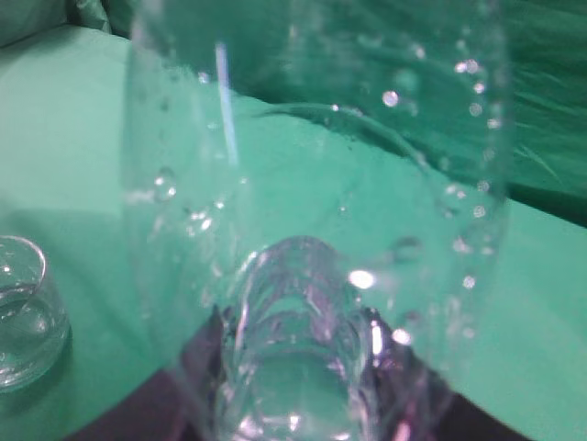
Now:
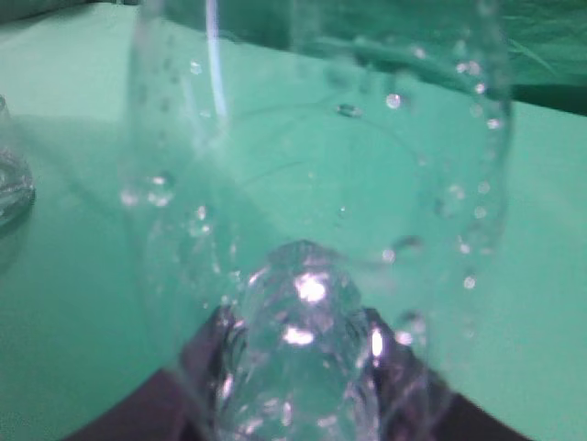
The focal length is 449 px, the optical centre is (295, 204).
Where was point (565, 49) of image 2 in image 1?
[573, 163]
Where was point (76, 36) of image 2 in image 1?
[67, 80]
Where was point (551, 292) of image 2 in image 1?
out of view
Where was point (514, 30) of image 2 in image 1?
[524, 138]
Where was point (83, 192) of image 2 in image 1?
[114, 322]
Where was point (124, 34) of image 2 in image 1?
[119, 81]
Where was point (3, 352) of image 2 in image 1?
out of view
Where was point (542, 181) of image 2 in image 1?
[553, 318]
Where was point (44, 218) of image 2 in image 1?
[81, 359]
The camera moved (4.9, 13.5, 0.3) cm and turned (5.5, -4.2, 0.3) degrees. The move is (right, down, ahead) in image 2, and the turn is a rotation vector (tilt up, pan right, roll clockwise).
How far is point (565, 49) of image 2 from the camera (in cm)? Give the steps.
Match in image 1: (573, 163)
Lens distortion: small
With the camera's turn undone = (573, 163) rotated by (-5.5, 4.2, -0.3) degrees = (619, 204)
Disparity in y = 204 - 49 = 155 px
Pixels from centre = 204 - 204 = 0 px
Depth = (focal length * move down - pixels from centre * move ahead) / disparity = (449 * 13.5 - 0 * 0.3) / 155 = (6061.5 - 0) / 155 = 6061.5 / 155 = 39.1 cm
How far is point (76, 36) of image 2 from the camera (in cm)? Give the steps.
Match in image 1: (67, 80)
Lens distortion: small
With the camera's turn undone = (67, 80) rotated by (-5.5, 4.2, -0.3) degrees = (111, 130)
Disparity in y = 130 - 36 = 94 px
Pixels from centre = 130 - 204 = -74 px
Depth = (focal length * move down - pixels from centre * move ahead) / disparity = (449 * 13.5 - (-74) * 0.3) / 94 = (6061.5 - (-22.2)) / 94 = 6083.7 / 94 = 64.7 cm
